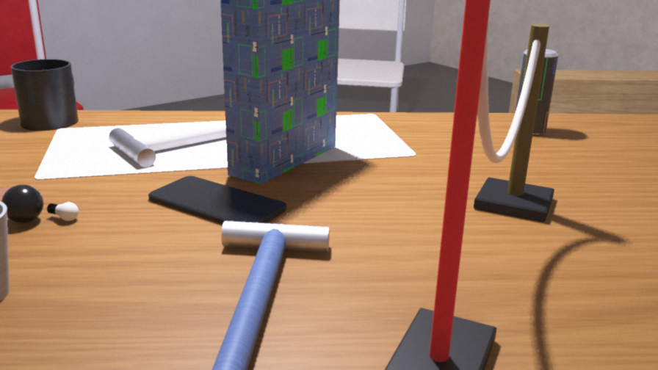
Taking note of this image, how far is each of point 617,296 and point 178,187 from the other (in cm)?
50.9

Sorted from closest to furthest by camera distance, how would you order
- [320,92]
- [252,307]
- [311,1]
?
[252,307], [311,1], [320,92]

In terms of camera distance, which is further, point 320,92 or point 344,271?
point 320,92

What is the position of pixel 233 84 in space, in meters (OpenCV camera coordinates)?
(-0.119, -0.125, 0.803)

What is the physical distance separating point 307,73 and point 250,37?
0.12 m

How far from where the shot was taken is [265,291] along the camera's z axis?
22.22 inches

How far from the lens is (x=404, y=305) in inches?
23.10

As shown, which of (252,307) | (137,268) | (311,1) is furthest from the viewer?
(311,1)

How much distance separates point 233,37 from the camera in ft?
2.56

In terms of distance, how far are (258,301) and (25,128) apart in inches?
26.22

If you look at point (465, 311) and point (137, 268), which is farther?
point (137, 268)

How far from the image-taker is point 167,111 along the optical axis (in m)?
1.13

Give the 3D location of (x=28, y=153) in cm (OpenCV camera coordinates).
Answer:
(-43.2, -4.6, 92.5)

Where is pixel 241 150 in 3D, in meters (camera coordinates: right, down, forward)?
(-0.113, -0.044, 0.832)

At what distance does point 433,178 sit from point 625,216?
240 millimetres

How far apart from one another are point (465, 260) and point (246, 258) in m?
0.23

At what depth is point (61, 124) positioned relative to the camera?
40.45 inches

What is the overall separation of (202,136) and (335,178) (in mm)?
234

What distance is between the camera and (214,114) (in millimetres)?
1120

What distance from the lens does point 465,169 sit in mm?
429

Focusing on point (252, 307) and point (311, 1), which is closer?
point (252, 307)

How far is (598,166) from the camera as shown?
930 millimetres

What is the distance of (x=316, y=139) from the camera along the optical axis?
36.32 inches
